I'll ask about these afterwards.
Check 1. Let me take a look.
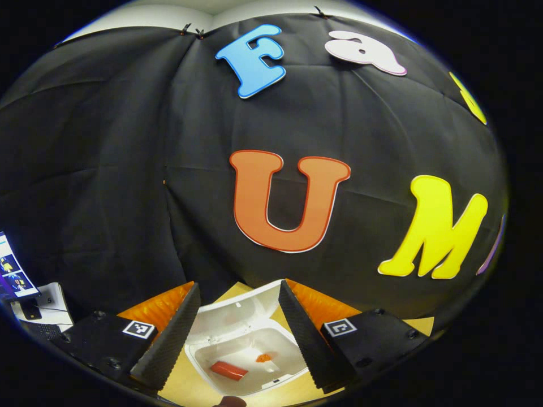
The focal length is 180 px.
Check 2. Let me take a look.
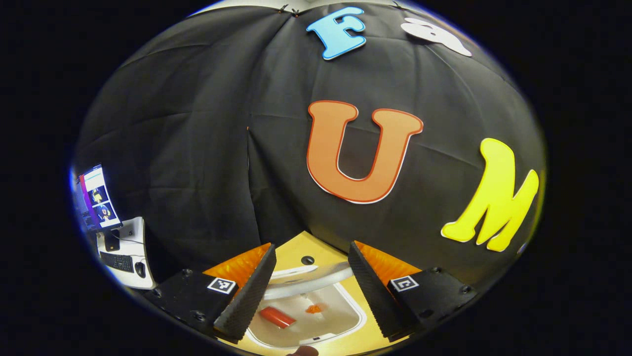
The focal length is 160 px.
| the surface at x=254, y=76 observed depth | 18.6 in |
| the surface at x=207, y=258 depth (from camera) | 26.2 in |
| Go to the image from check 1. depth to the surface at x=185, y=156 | 20.6 in |
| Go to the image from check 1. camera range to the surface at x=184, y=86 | 18.6 in |
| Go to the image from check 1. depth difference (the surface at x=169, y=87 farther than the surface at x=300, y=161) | 2.5 in |
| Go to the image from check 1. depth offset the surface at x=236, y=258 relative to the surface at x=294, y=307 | 18.0 in |
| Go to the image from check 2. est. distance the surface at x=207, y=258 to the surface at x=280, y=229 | 21.6 in |
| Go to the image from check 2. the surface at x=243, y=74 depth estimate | 17.5 in |
